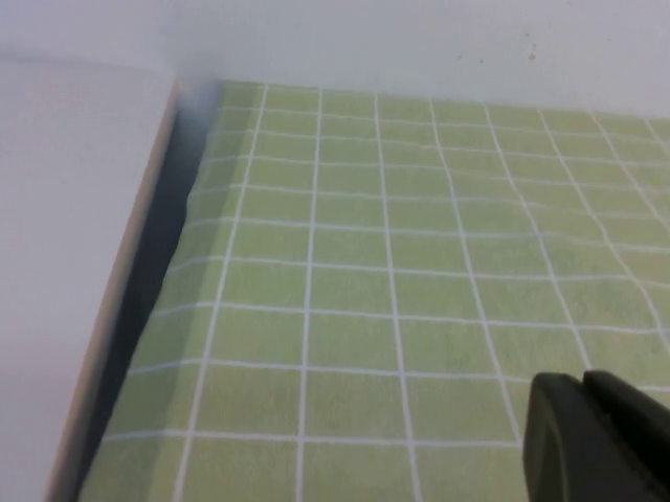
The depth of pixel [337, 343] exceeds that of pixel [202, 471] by 7 centimetres.
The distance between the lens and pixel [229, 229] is 42 centimetres.
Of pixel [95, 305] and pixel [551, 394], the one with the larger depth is pixel [95, 305].
